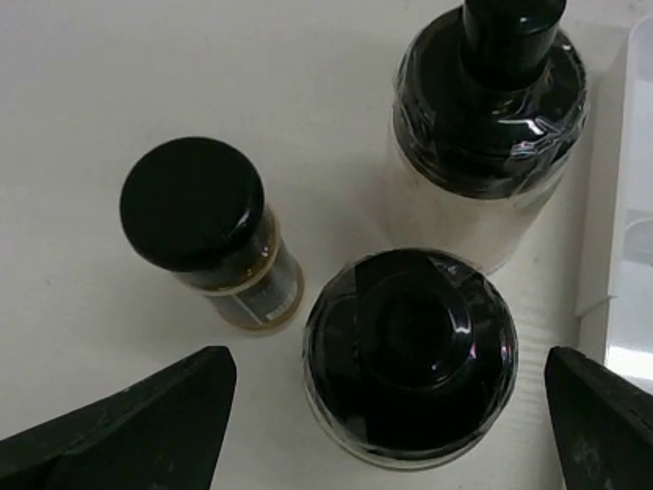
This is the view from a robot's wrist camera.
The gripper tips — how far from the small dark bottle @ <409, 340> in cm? 2.5
